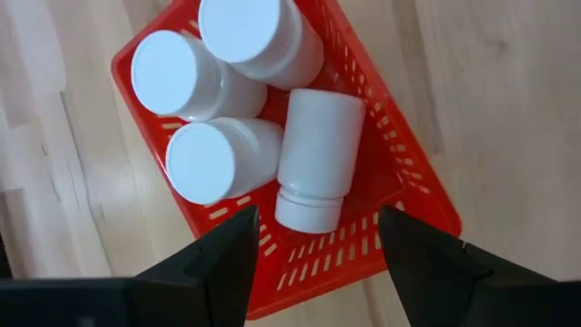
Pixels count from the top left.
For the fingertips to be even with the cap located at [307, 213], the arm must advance 3.3 centimeters.
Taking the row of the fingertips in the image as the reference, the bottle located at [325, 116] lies above it.
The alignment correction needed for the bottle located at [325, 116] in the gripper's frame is 0.5 centimeters right and 3.0 centimeters up.
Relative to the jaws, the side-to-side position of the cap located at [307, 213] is 0.3 centimeters left.
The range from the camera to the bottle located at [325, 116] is 13.6 centimeters.
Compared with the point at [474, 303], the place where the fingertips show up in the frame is higher.
